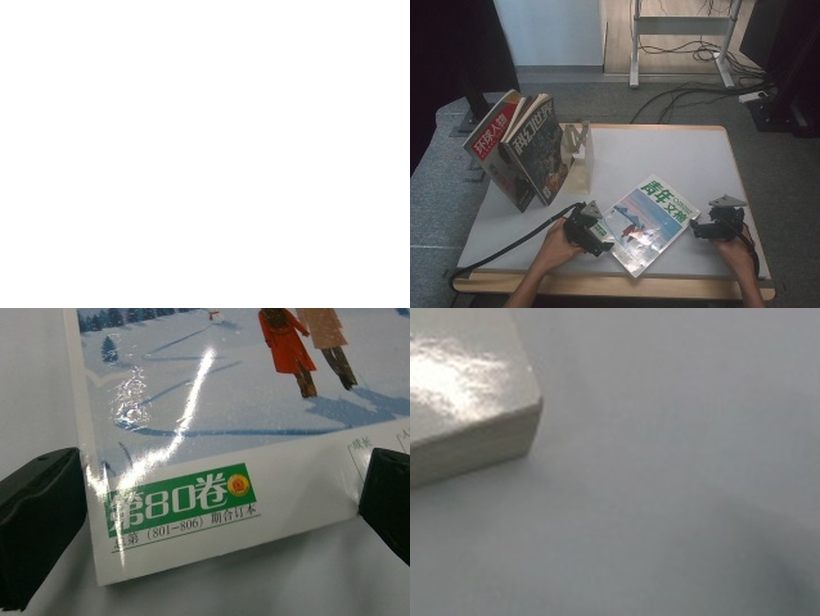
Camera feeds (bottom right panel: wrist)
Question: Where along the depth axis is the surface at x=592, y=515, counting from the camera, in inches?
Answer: Looks like 4.4 inches.

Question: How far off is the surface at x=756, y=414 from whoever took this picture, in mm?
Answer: Its depth is about 127 millimetres.

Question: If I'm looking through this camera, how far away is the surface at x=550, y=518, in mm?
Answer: Its depth is about 110 millimetres.

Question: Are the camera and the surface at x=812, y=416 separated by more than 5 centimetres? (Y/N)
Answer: Y.

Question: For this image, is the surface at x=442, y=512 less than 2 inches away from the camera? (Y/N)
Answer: N.

